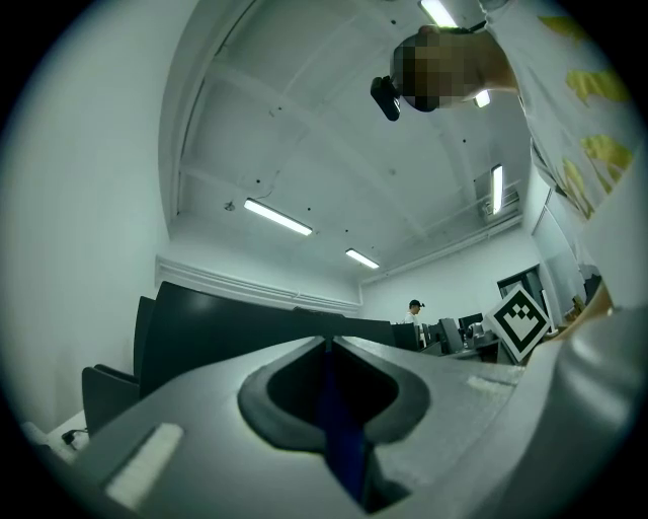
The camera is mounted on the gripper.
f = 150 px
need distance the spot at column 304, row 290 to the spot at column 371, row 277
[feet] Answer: ~6.9 feet
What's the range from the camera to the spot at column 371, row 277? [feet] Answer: ~14.8 feet
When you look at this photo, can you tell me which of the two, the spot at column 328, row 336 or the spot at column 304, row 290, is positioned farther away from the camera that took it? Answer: the spot at column 304, row 290
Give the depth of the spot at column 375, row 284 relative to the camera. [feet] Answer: ~14.8 feet
